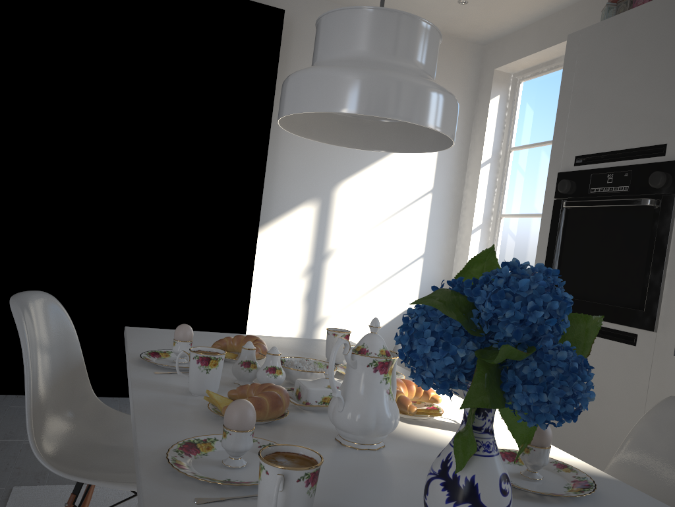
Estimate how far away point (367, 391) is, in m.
0.987
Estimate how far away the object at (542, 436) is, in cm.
98.5
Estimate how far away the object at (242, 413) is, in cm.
87.6
